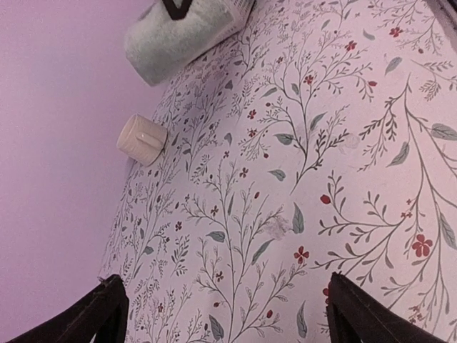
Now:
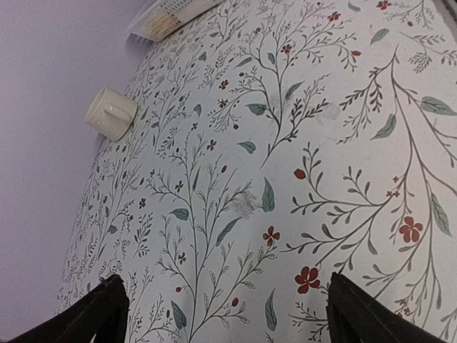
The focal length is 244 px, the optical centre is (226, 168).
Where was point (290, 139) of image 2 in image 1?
[316, 168]
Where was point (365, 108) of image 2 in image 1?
[381, 137]
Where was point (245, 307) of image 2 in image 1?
[278, 318]
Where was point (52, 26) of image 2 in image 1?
[79, 54]
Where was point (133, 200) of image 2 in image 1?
[168, 223]
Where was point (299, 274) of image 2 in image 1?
[326, 287]
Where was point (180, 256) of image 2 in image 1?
[217, 275]
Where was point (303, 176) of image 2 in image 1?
[329, 201]
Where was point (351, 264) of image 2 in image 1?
[371, 277]
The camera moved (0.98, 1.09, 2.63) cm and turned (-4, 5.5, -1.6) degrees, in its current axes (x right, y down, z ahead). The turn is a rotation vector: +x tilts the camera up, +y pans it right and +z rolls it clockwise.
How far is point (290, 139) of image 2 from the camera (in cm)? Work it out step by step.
Same point in image 1: (316, 168)
Lens distortion: small
Corrected for the turn = (316, 168) rotated by (4, -5.5, 1.6) degrees = (291, 153)
Disparity in y = 153 − 139 = 14 px
Pixels from centre = 153 − 168 = -15 px
Depth = (focal length × move down − pixels from centre × move ahead) ÷ disparity = (244 × 1.09 − (-15) × 2.63) ÷ 14 = (265.96 − (-39.45)) ÷ 14 = 305.41 ÷ 14 = 21.8 cm
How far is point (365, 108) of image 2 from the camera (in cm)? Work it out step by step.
Same point in image 1: (381, 137)
Lens distortion: too large to triangulate
Estimated depth ≈ 17.1 cm
